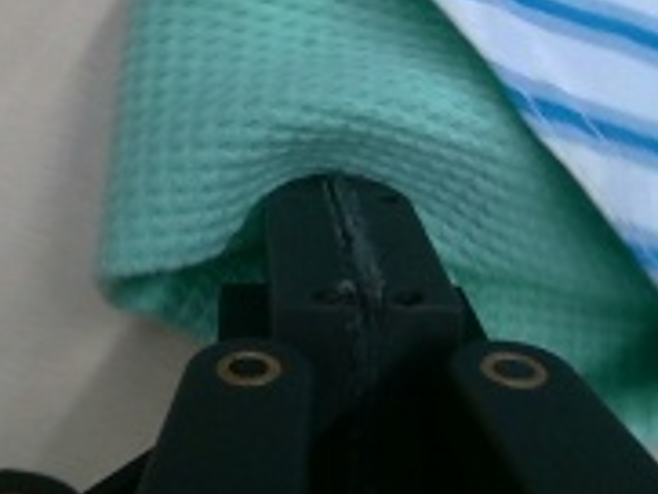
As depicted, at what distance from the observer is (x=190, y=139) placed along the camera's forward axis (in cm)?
9.1

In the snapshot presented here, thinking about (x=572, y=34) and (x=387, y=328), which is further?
(x=572, y=34)

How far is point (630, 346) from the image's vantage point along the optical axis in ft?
0.33

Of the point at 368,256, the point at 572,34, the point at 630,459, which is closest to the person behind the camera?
the point at 630,459

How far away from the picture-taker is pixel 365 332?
7.7 cm

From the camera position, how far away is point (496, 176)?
0.312 ft

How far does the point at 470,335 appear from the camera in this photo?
0.08 metres

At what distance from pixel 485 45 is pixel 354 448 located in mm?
50

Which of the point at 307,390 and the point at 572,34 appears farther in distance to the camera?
the point at 572,34

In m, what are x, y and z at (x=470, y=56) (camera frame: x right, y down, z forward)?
(0.017, -0.024, 0.097)

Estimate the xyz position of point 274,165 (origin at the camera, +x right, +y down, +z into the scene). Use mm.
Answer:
(-7, -10, 93)

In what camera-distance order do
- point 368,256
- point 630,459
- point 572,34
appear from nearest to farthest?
point 630,459, point 368,256, point 572,34

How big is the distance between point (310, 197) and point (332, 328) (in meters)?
0.02

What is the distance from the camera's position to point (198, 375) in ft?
0.23

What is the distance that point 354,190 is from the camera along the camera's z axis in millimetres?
95

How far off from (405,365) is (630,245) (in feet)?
0.12

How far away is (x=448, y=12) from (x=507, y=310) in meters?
0.04

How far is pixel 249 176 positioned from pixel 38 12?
0.05m

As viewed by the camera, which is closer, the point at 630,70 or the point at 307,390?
the point at 307,390

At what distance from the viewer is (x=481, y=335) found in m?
0.08

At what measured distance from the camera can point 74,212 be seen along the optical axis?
0.11 metres

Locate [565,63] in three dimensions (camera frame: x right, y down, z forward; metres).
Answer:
(0.030, -0.024, 0.102)

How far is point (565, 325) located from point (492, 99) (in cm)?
2.9
